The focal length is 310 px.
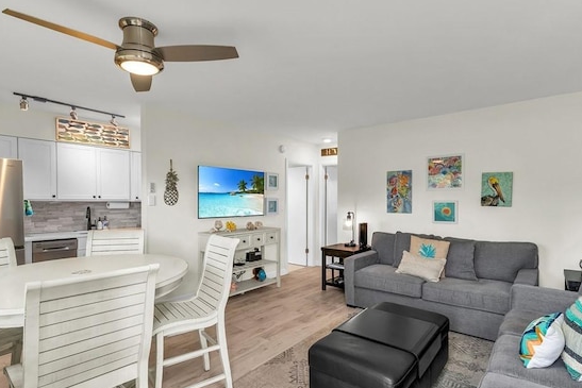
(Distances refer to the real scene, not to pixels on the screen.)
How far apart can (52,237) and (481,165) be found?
536 cm

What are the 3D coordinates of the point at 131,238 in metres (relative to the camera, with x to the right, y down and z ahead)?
(-1.48, 0.42, 2.84)

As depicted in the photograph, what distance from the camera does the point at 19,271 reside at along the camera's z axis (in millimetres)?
2023

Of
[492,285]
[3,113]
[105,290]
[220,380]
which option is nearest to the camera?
[105,290]

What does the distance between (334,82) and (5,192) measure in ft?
12.3

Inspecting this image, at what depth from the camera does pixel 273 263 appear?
454 centimetres

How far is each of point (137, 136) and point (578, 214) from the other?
5.68 meters

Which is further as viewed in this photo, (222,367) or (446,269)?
(446,269)

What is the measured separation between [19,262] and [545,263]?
5862 millimetres

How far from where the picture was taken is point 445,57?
243 cm

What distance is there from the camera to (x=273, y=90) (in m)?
3.14

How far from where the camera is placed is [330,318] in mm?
3397

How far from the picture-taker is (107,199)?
4.43 meters

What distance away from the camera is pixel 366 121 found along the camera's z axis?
4370 millimetres

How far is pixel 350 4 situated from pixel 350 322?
2.07 meters

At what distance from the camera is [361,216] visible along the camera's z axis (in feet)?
15.5

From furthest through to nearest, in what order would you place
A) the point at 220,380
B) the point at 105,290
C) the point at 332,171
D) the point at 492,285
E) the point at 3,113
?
the point at 332,171 > the point at 3,113 > the point at 492,285 > the point at 220,380 > the point at 105,290

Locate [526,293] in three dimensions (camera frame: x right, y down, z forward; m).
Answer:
(1.81, 0.77, 2.34)

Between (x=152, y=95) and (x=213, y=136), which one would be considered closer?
(x=152, y=95)

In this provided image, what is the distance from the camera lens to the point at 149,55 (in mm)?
1816

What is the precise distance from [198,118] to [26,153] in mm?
2079

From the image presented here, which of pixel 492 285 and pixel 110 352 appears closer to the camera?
pixel 110 352

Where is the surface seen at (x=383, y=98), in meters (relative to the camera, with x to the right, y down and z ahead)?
(1.01, -1.03, 3.39)
